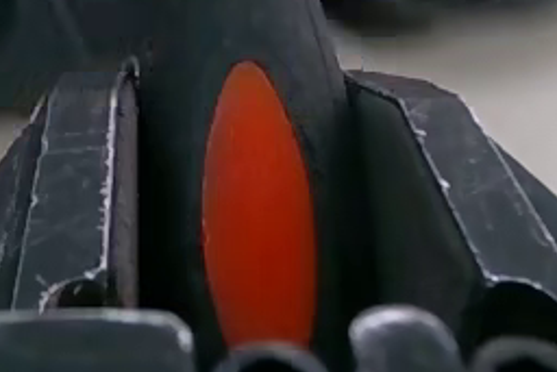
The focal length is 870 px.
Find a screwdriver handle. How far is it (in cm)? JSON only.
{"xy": [218, 179], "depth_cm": 8.3}
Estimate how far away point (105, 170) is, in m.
0.072
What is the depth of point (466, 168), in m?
0.073
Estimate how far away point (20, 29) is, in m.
0.210
